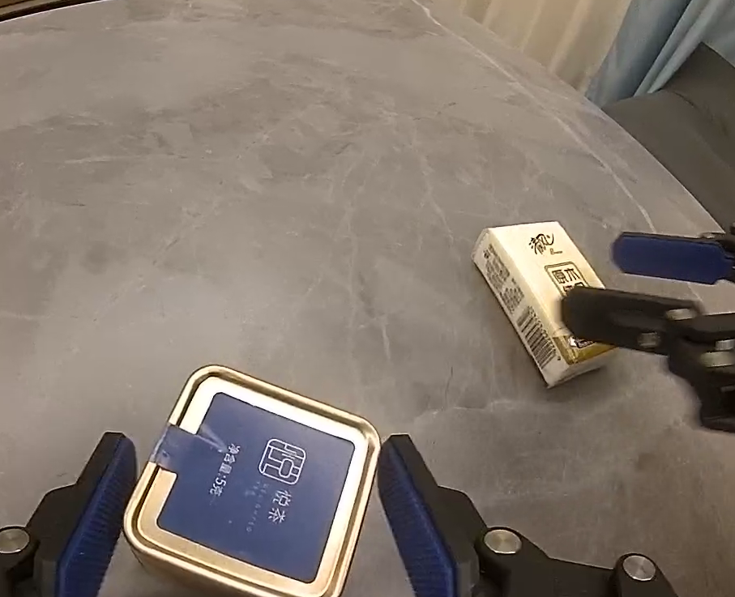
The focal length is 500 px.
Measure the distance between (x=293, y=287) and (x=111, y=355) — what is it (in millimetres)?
76

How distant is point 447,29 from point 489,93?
15.2 cm

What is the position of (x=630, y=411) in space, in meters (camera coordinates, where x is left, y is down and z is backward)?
(-0.134, 0.053, -0.220)

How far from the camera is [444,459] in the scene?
0.17 meters

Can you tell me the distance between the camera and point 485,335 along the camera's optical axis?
0.708ft

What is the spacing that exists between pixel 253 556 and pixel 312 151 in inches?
8.59

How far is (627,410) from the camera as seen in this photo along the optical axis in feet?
0.72

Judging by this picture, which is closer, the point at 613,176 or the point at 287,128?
the point at 287,128

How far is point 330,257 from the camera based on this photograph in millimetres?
214

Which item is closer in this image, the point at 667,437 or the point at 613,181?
the point at 667,437

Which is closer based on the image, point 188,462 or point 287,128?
point 188,462

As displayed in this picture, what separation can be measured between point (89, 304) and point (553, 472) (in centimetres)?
19.2

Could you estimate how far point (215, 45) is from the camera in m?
0.32

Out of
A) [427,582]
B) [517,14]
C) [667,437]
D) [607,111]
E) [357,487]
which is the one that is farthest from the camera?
[517,14]

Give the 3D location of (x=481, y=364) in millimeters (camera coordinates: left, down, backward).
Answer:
(-49, 27, -205)

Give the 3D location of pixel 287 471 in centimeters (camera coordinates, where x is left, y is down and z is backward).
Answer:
(1.5, 3.5, -9.6)

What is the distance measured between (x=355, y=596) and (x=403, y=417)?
0.218ft

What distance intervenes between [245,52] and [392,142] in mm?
132

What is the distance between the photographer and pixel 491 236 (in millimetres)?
226

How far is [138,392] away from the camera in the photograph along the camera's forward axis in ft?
0.49

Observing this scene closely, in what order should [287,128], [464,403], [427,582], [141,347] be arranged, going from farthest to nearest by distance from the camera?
[287,128] → [464,403] → [141,347] → [427,582]

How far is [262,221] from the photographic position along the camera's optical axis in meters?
0.21

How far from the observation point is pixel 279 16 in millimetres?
383
